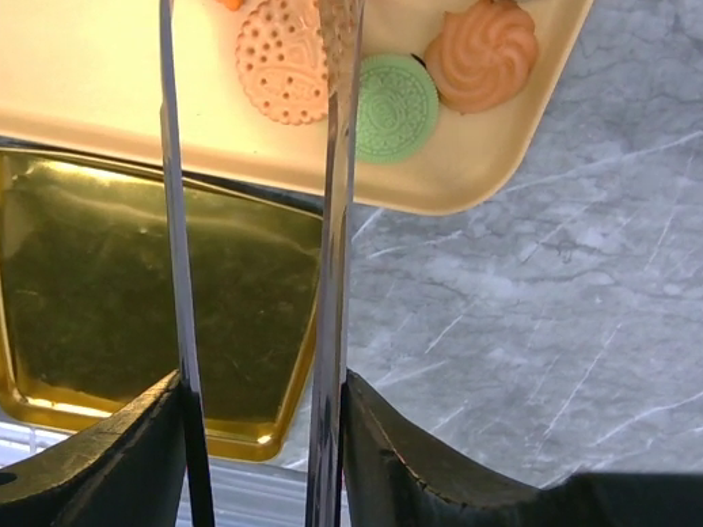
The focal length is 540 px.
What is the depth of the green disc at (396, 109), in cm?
21.1
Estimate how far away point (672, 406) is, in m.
0.318
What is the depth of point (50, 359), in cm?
31.2
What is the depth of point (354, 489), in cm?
11.4
